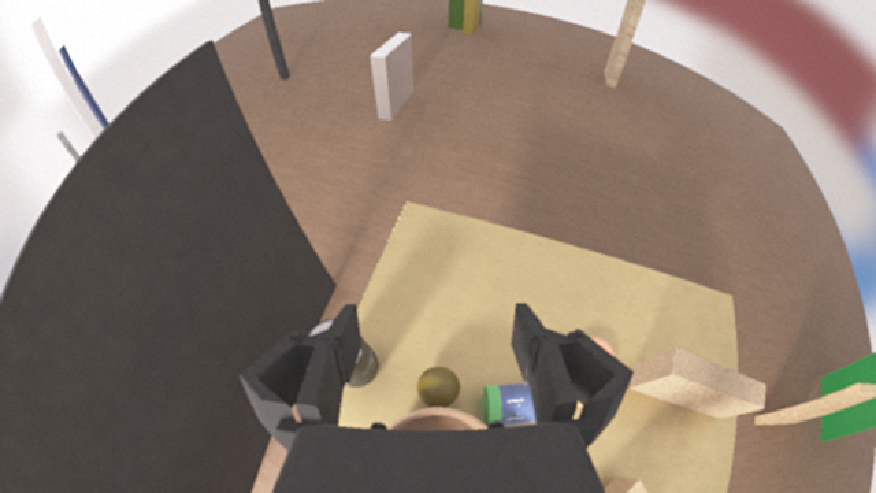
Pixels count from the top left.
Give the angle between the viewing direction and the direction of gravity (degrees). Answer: 32
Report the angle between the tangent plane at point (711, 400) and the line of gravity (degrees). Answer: 0
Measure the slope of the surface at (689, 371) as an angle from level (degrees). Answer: 1
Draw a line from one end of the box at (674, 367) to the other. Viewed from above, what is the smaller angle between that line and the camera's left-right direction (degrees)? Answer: 26
